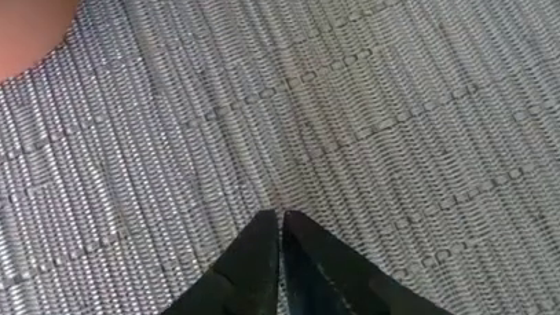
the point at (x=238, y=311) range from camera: 60 mm.
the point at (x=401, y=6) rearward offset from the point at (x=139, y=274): 21 mm.
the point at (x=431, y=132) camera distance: 133 mm.
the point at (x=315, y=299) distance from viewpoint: 77 mm.
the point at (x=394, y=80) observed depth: 135 mm.
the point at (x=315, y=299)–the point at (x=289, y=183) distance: 53 mm.
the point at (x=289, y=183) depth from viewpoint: 127 mm.
